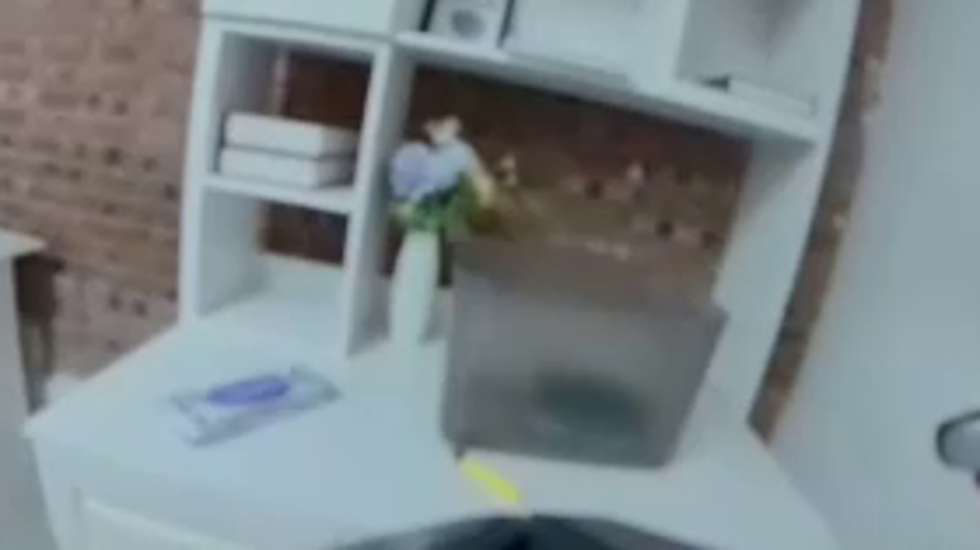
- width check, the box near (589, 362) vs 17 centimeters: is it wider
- yes
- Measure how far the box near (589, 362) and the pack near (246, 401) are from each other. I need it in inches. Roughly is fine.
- around 17 inches
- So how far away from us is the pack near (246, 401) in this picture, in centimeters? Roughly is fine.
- around 61 centimeters
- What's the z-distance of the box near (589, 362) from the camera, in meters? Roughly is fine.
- around 0.63 meters
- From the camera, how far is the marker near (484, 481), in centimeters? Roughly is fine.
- around 60 centimeters
